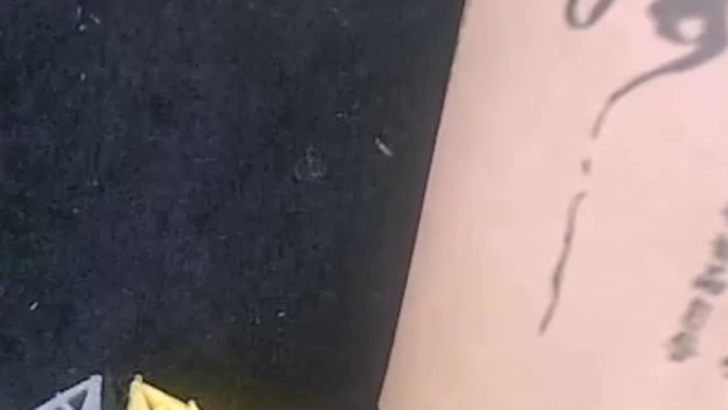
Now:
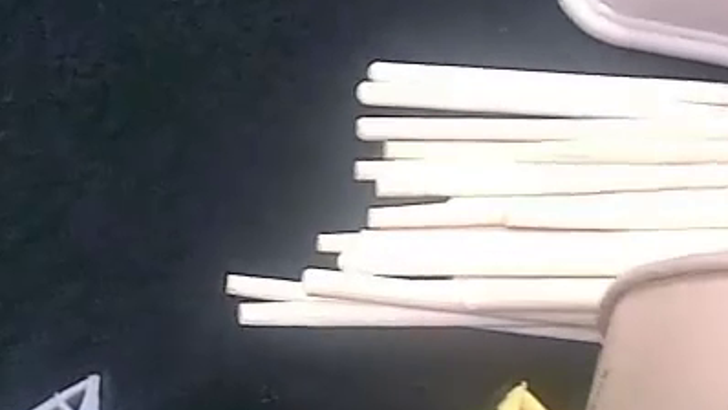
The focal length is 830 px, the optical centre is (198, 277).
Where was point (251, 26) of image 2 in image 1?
out of view
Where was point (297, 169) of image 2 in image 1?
out of view
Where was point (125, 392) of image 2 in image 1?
out of view
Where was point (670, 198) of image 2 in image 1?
out of view
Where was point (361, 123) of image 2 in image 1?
out of view
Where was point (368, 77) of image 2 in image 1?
out of view
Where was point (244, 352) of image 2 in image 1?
out of view
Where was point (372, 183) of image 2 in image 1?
out of view
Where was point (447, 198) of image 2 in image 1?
out of view
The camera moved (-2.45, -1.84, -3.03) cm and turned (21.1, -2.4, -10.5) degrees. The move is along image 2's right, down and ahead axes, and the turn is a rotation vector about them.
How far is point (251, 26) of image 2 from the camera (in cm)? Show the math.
Same point in image 1: out of view, so can't triangulate
Estimated depth ≈ 21.3 cm
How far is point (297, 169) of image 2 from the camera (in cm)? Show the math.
Same point in image 1: out of view, so can't triangulate
Estimated depth ≈ 19.7 cm
